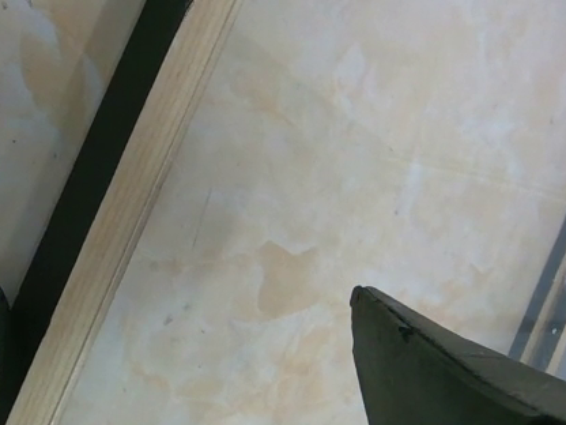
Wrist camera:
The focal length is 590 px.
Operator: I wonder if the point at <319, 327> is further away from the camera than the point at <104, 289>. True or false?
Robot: true
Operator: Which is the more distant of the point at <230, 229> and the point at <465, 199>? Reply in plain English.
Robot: The point at <465, 199> is more distant.
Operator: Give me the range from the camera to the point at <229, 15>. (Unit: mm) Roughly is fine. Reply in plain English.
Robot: Roughly 173 mm from the viewpoint.
